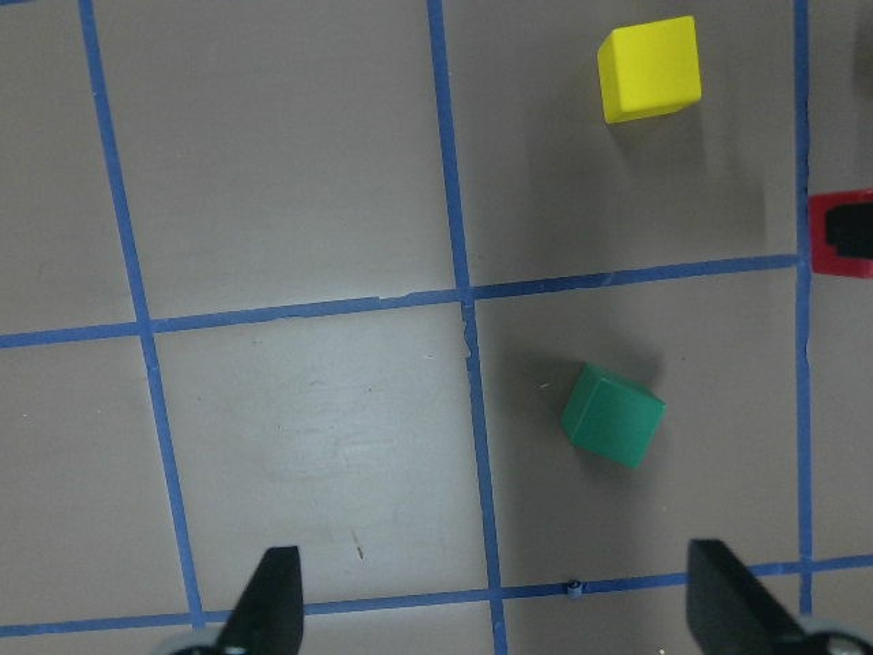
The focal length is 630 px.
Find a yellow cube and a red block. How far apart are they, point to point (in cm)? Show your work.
Yellow cube: pixel (647, 62), depth ≈ 38.3 cm
Red block: pixel (828, 262), depth ≈ 41.5 cm
Gap in the image plane ≈ 17.5 cm
Depth gap = 41.5 - 38.3 = 3.2 cm
Distance = sqrt(gap in the image plane^2 + depth gap^2) = sqrt(17.5^2 + 3.2^2) = 17.8 cm
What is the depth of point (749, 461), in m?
0.474
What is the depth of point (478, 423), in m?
0.475
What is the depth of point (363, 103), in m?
0.438
